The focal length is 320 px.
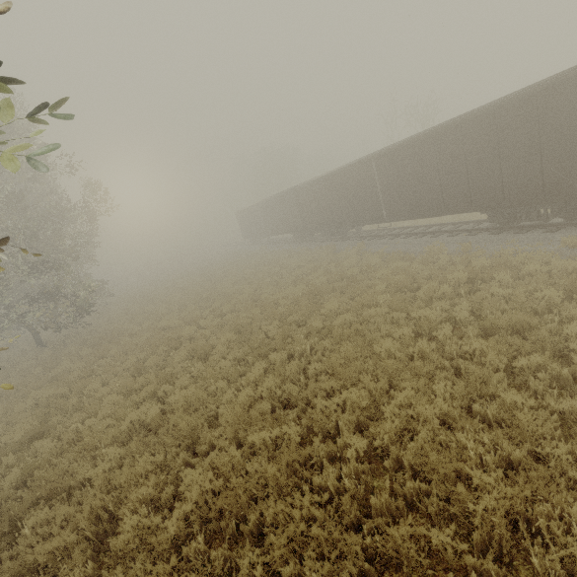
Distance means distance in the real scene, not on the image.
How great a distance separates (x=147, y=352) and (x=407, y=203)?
1397cm

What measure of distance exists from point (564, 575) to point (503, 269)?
338 inches

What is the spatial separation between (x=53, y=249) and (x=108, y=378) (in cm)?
1337

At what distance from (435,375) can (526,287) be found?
13.9 feet

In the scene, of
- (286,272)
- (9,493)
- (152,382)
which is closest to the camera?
(9,493)

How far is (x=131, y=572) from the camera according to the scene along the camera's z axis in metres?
4.30

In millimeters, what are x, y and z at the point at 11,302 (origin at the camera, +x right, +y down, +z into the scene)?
(-17173, 882, 20150)

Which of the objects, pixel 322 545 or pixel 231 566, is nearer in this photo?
pixel 322 545

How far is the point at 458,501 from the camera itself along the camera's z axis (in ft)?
12.8

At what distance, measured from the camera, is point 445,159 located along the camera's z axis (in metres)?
13.3

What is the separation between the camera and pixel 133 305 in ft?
83.3

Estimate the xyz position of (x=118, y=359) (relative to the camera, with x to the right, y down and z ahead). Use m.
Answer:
(-7.27, 3.07, 13.76)

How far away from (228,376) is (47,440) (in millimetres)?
5001

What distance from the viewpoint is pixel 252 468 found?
526 centimetres

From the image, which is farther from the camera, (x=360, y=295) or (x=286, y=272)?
(x=286, y=272)

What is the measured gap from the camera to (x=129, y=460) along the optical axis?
6.65 metres

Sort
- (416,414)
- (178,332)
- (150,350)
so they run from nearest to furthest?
(416,414), (150,350), (178,332)

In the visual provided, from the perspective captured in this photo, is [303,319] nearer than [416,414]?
No

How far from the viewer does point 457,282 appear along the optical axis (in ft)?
33.5

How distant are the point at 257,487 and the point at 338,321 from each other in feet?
18.4

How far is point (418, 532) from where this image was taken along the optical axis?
364cm

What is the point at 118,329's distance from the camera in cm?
1957

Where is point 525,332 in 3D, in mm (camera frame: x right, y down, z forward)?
(5249, 987, 6805)
